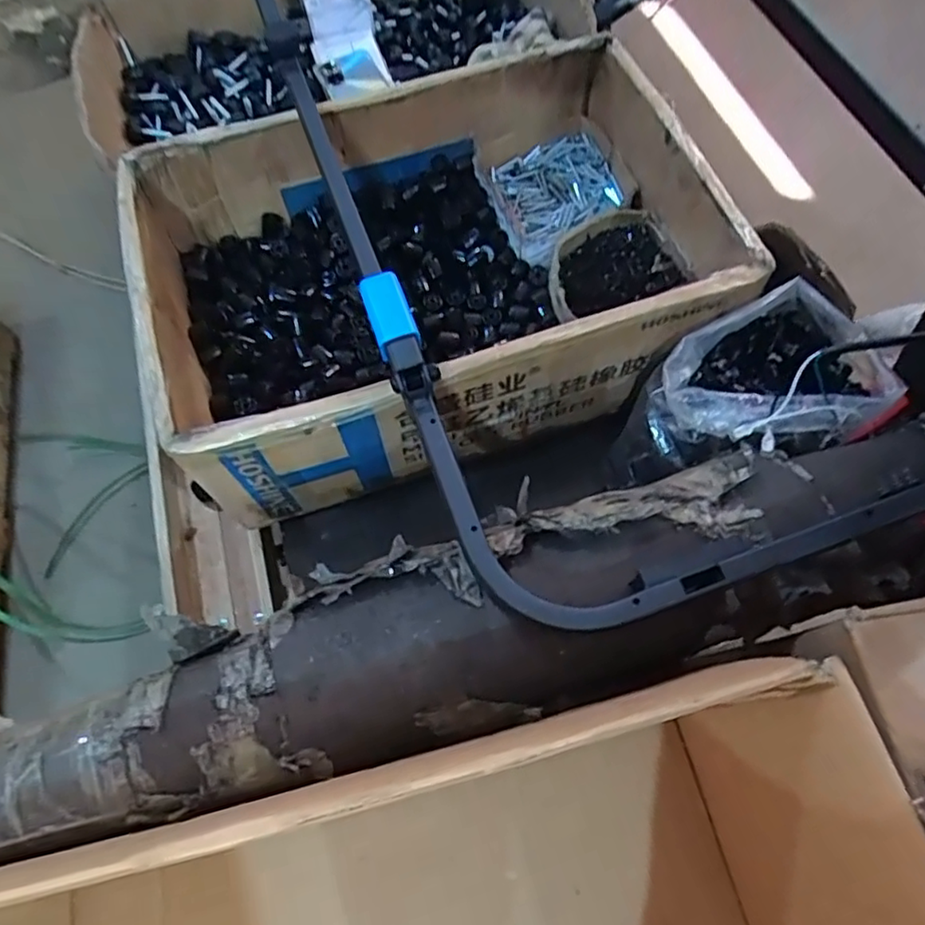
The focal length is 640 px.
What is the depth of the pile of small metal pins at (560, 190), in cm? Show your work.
Endpoints: (500, 224), (612, 172)
Real size ≈ 13.8 cm
Size in pixels = √((612 − 500)² + (224 − 172)²) = 123 px
Distance from the camera = focal length × real size ÷ size in pixels = 640 × 13.8 ÷ 123 = 71.8 cm
